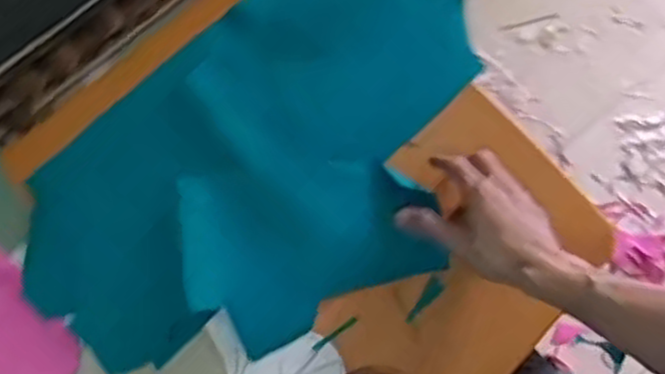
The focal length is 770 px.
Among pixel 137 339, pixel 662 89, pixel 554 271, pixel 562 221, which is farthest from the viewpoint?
pixel 662 89

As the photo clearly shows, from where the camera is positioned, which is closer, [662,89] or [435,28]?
[435,28]

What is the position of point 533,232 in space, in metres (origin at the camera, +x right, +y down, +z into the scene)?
(0.163, 0.037, 0.645)

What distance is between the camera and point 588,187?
5.081 feet

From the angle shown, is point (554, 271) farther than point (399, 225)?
No

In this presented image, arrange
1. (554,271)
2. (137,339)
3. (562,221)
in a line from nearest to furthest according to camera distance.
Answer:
(554,271), (137,339), (562,221)

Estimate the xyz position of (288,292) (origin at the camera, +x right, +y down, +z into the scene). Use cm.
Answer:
(-4.2, 9.7, 71.5)

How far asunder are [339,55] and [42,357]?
0.41 m

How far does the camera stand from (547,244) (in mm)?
635

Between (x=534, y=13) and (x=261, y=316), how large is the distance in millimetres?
1205

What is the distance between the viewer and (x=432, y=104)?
781 mm

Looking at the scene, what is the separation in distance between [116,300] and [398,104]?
331mm

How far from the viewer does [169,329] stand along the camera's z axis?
2.292ft

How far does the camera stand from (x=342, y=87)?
774 millimetres

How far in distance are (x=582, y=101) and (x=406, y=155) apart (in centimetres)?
89.4

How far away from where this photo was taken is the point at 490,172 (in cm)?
69.3

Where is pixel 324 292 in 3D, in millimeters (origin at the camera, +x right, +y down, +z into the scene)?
(-9, 98, 722)

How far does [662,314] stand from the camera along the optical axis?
0.54 m

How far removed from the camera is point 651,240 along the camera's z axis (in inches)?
59.35

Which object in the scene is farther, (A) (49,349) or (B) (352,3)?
(B) (352,3)

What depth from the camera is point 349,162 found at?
745 mm

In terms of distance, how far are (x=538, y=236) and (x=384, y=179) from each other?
16.5cm

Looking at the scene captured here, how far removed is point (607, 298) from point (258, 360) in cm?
30.9
